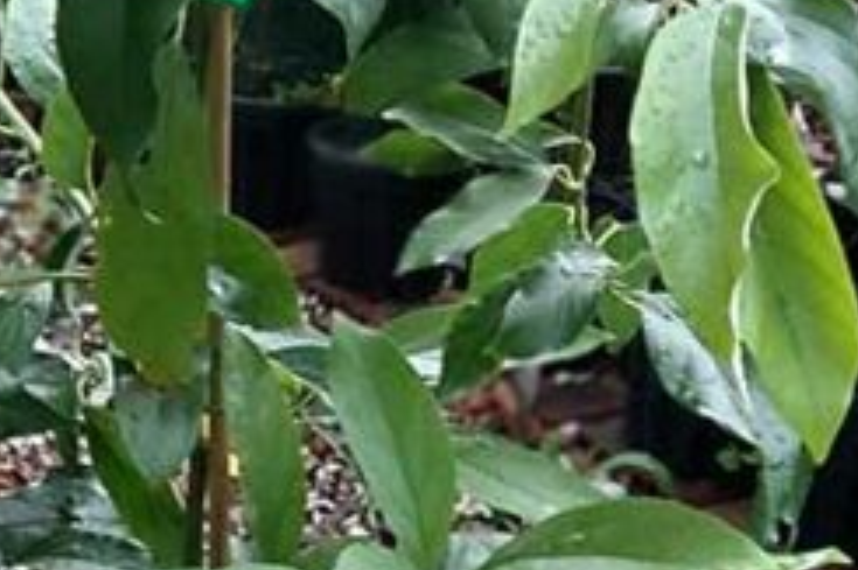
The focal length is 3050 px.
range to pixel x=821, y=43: 1.32 meters
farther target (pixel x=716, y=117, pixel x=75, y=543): pixel x=75, y=543
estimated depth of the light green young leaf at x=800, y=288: 1.33 meters
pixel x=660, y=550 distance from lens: 1.39 meters
